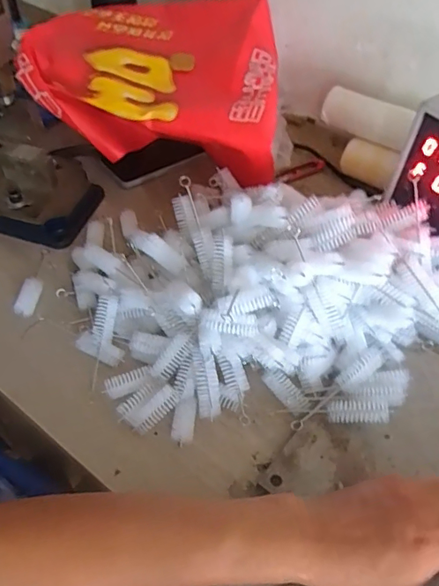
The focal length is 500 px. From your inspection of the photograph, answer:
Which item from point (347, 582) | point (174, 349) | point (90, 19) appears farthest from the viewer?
point (90, 19)

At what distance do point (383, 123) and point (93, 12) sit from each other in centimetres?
44.0

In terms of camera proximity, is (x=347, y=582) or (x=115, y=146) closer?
(x=347, y=582)

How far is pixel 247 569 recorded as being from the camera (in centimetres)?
33.8

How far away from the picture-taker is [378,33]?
0.70 metres

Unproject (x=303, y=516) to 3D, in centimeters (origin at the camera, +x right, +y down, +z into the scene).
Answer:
(6.0, 16.0, 35.0)

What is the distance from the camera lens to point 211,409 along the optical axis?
0.45 meters

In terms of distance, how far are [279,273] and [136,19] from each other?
0.50m

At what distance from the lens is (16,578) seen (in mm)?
323

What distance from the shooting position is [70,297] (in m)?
0.55

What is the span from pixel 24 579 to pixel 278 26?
0.78 meters

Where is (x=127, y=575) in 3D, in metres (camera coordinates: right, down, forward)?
(-0.065, 0.199, 0.336)

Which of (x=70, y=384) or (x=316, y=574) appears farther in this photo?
(x=70, y=384)

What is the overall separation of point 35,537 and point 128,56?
1.957ft

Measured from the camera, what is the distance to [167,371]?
465 mm

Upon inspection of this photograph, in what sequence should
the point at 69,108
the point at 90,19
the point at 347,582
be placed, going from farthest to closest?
1. the point at 90,19
2. the point at 69,108
3. the point at 347,582

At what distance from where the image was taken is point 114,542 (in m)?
0.34

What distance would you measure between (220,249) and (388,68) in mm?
417

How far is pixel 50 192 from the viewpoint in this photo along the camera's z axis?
621 mm

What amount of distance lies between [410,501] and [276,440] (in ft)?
0.46

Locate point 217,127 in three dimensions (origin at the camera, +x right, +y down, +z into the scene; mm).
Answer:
(-3, -188, 590)

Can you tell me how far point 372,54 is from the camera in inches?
28.24

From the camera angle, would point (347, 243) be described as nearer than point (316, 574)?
No
